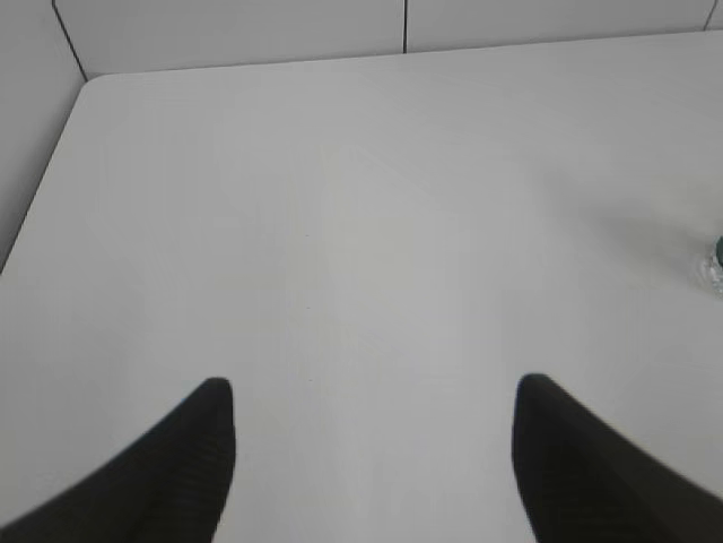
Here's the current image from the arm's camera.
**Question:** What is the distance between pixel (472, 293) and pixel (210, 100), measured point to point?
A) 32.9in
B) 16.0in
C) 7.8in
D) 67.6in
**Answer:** B

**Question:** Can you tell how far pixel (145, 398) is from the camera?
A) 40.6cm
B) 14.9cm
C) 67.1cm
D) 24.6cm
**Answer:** A

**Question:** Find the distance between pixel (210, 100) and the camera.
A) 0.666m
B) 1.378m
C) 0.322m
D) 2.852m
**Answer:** A

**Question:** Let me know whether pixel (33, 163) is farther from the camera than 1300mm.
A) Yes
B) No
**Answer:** B

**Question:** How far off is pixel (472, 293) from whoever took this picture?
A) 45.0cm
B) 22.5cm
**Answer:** A

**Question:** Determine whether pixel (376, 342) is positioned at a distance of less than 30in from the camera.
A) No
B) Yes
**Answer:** B

